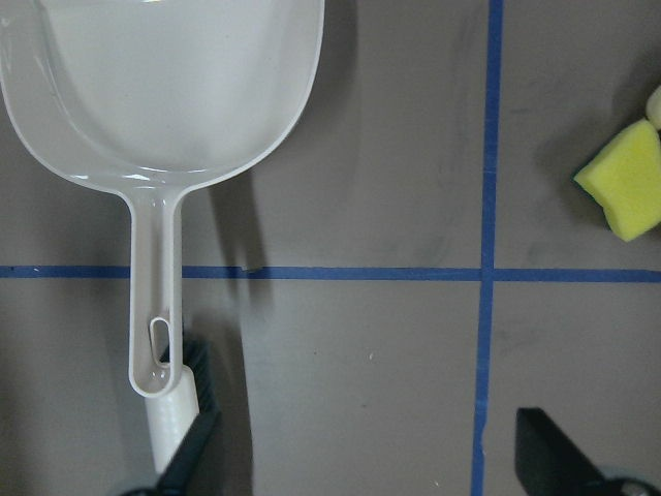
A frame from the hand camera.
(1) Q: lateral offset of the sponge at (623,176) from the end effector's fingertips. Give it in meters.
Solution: Maybe 0.179 meters right.
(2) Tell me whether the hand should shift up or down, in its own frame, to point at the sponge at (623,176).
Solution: The gripper should go up.
